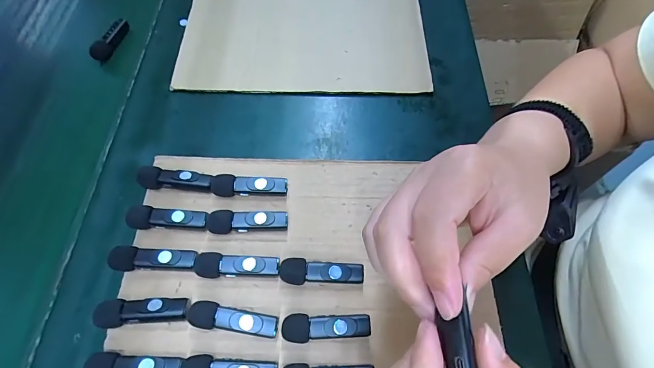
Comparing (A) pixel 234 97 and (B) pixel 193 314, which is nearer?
(B) pixel 193 314

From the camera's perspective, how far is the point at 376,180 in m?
0.328

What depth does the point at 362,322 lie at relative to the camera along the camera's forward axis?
262mm

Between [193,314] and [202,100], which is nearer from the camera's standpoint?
[193,314]

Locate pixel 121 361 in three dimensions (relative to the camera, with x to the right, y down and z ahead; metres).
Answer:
(-0.141, 0.123, 0.246)

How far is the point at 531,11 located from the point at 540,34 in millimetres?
59

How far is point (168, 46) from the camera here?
0.434 meters

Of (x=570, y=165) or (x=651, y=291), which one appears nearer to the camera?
(x=651, y=291)

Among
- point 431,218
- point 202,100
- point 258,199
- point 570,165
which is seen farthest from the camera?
point 202,100

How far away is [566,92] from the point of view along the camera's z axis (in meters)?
0.289

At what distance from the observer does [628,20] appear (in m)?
0.643

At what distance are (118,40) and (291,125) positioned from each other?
0.256 m

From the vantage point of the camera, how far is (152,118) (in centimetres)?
38.5

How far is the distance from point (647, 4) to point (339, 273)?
2.414 feet

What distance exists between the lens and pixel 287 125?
0.388 metres

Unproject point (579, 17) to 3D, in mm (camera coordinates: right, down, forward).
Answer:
(493, -326, 697)

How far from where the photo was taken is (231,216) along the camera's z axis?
296 mm

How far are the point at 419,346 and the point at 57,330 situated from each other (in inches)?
11.79

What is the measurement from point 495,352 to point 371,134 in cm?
26.4

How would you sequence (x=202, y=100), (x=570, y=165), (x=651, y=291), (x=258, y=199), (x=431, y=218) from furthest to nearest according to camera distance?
(x=202, y=100) → (x=258, y=199) → (x=570, y=165) → (x=651, y=291) → (x=431, y=218)

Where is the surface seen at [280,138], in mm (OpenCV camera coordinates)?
(-49, -48, 378)

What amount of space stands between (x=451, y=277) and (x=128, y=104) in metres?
0.395

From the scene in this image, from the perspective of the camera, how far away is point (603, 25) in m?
0.681
